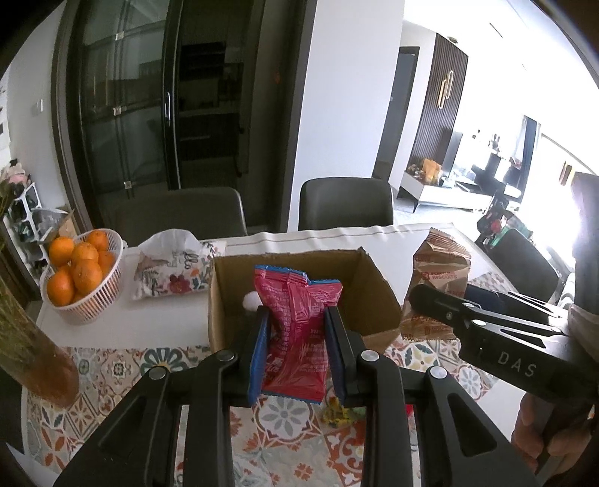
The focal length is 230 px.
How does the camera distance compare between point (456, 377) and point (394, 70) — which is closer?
point (456, 377)

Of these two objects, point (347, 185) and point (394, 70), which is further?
point (394, 70)

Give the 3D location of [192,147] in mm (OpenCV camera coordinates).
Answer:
(-1420, -1471, 2670)

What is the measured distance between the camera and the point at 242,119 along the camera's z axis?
50.68 inches

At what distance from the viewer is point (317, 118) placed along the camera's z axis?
3.890 ft

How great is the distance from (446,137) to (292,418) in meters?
3.34

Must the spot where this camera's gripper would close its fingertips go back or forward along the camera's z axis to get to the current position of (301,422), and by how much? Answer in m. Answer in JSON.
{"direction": "forward", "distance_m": 0.147}

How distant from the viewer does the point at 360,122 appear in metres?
1.27

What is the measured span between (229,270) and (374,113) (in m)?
1.44

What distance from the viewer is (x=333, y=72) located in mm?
997

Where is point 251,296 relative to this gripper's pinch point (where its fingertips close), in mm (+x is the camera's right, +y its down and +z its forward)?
(-59, 19, 165)

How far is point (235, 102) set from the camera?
2511 millimetres

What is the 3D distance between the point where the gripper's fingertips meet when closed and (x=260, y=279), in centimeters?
3.0

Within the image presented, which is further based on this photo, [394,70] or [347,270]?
[394,70]

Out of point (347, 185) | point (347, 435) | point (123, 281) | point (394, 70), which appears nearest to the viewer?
point (347, 435)

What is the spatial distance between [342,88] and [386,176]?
2124 millimetres

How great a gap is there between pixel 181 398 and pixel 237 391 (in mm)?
22

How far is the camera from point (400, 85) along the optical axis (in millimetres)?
2241

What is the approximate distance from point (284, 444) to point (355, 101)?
156.2 cm

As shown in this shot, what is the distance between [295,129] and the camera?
3.923 feet

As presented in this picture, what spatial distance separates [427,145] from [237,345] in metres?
3.14

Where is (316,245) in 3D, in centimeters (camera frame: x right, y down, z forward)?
(5.1, -2.3, 60.1)

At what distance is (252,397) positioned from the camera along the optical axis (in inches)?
2.66

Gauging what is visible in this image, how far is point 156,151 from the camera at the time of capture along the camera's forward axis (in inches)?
44.04

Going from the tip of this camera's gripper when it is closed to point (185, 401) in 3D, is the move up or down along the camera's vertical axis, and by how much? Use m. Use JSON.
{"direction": "down", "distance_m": 0.018}

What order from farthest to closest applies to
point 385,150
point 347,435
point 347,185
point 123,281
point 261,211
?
1. point 385,150
2. point 261,211
3. point 347,185
4. point 123,281
5. point 347,435

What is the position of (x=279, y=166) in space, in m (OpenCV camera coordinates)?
(-0.117, -0.597, 1.470)
